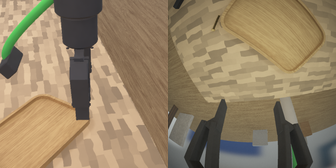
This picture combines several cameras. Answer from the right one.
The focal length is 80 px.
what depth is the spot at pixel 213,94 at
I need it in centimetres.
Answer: 30.3 cm.
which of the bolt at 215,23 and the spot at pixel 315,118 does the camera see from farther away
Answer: Farther: the spot at pixel 315,118
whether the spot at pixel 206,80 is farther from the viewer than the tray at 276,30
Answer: Yes
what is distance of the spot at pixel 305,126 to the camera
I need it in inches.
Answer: Maybe 71.2 in.
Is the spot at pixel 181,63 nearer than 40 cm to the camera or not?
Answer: No
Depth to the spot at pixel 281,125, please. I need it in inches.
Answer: Approximately 3.5 in.
